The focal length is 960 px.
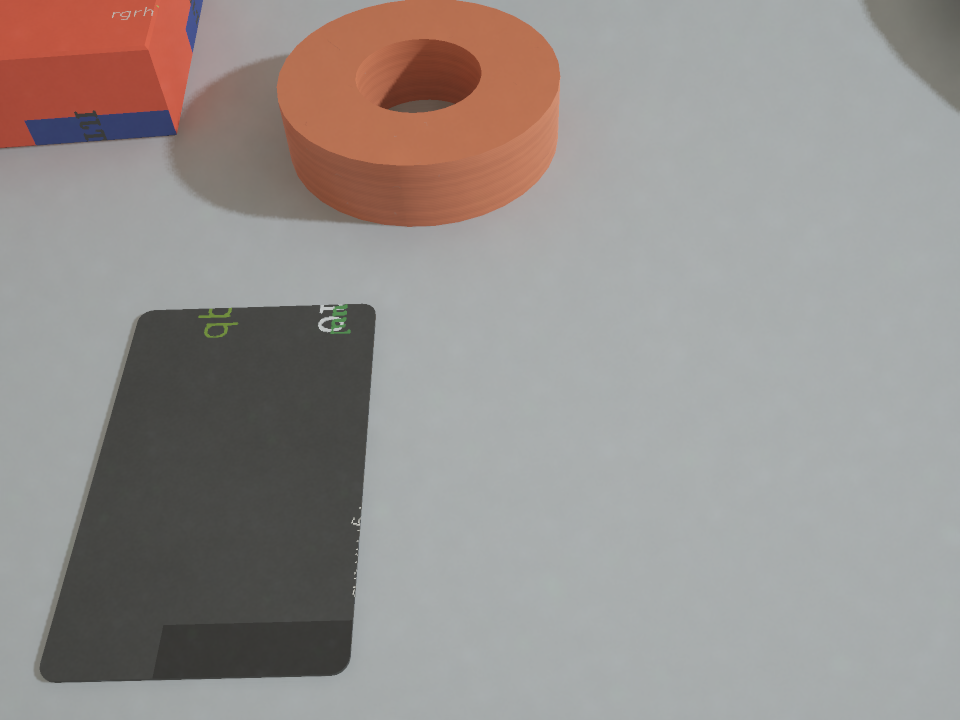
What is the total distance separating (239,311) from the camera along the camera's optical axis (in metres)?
0.218

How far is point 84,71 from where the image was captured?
243 mm

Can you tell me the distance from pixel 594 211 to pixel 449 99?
5.9 centimetres

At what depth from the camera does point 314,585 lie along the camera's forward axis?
0.174 metres

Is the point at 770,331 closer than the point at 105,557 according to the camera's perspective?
No

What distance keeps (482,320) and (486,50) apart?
7.9cm

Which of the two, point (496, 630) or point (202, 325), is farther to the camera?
point (202, 325)

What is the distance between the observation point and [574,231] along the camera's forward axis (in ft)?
0.762

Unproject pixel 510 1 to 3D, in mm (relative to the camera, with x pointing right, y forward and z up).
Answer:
(10, 299, 112)

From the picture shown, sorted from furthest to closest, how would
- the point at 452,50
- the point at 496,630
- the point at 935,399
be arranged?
the point at 452,50 > the point at 935,399 > the point at 496,630

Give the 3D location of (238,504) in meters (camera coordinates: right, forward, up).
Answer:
(-0.047, 0.186, -0.028)

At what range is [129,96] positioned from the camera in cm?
25.0

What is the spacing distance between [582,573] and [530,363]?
0.050 meters

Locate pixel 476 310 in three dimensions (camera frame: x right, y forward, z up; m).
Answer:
(-0.001, 0.217, 0.011)

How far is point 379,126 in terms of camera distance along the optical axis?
0.230 meters

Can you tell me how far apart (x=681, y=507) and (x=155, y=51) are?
6.86 inches

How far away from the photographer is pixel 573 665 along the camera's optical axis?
6.46 inches

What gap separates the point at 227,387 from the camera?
20.4 centimetres

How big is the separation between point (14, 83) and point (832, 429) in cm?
21.4

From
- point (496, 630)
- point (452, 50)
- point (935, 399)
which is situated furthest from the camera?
point (452, 50)

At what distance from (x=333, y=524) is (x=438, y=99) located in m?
0.135

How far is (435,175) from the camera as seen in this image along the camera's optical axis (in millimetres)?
223
